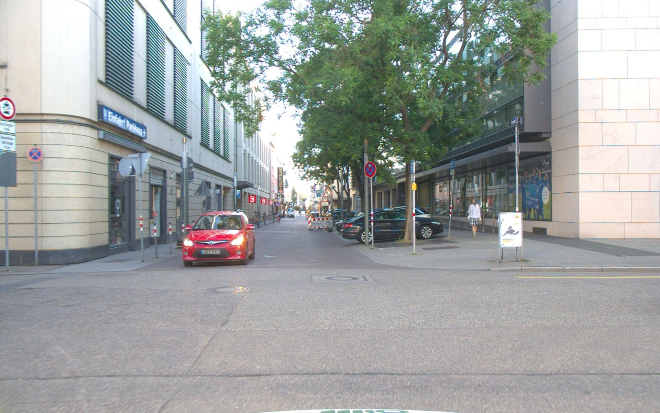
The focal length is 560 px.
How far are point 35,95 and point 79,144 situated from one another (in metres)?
1.77

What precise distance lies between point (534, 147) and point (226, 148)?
30.3 m

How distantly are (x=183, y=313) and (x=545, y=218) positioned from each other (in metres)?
19.9

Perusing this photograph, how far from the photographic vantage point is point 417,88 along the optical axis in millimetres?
15758

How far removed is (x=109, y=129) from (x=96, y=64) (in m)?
2.31

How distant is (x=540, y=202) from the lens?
24732mm

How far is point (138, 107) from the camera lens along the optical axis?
22531 millimetres

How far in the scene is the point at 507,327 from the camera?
275 inches

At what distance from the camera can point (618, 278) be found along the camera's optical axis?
11.7 metres

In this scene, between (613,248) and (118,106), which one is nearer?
(613,248)

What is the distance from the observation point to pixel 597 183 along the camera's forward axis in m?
21.1

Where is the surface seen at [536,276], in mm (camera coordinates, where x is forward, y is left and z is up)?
(12078, -4368, -1524)

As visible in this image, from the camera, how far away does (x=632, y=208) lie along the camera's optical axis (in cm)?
2102

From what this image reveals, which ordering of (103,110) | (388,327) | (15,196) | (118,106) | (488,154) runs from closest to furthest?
(388,327)
(15,196)
(103,110)
(118,106)
(488,154)

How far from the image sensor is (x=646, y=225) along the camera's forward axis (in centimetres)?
2101

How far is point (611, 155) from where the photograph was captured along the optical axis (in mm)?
21060

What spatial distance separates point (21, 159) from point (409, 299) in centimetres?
1320

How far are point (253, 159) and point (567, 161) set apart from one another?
2130 inches

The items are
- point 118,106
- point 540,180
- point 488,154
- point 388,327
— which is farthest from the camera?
point 488,154

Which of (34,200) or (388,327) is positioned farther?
(34,200)

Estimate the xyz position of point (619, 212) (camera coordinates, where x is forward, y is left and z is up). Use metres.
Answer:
(21.03, -10.78, -0.35)

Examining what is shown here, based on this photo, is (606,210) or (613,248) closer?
(613,248)

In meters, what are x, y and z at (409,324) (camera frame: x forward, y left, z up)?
(7.11, -0.96, -1.48)
